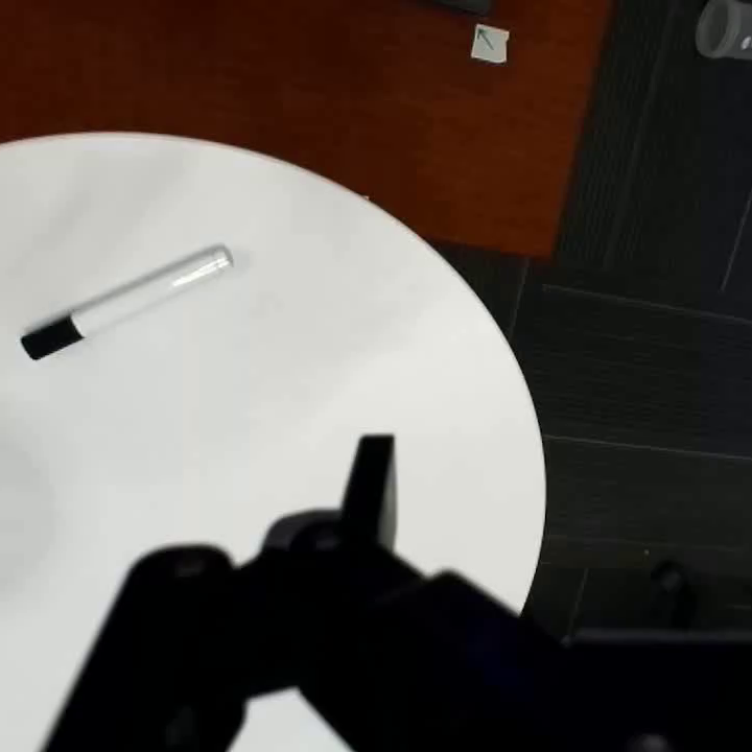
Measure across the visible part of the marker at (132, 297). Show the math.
Actual size ≈ 14.1 cm
Edges: (25, 350), (229, 251)
Size in pixels = √((229 − 25)² + (350 − 251)²) = 227 px
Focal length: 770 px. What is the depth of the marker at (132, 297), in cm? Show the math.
Depth = focal length × actual size ÷ size in pixels = 770 × 14.1 ÷ 227 = 47.8 cm
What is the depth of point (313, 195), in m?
0.520
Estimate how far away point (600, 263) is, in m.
1.447
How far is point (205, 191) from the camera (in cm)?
50.3
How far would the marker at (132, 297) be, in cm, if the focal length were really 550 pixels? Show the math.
Depth = focal length × actual size ÷ size in pixels = 550 × 14.1 ÷ 227 = 34.2 cm
